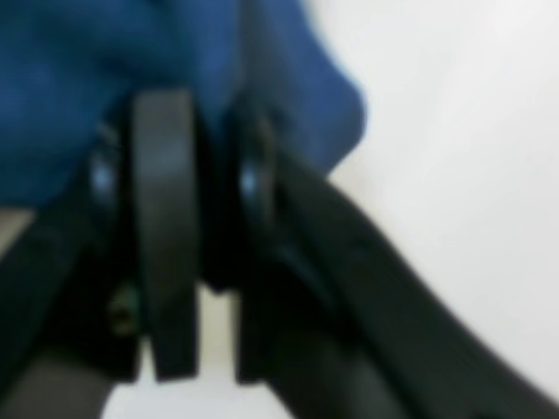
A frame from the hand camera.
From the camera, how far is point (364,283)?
7.7 centimetres
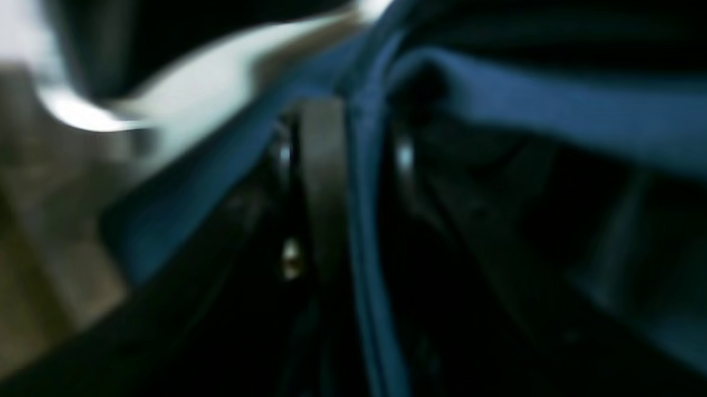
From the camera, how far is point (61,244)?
16.1 centimetres
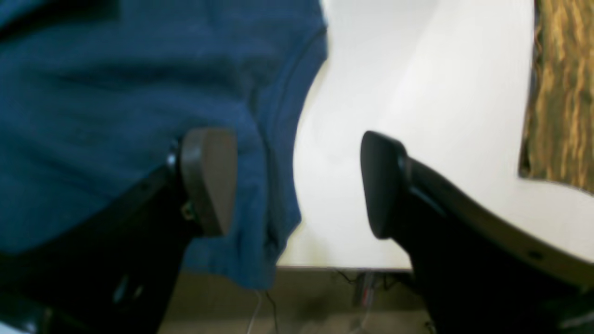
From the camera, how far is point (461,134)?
28.1 centimetres
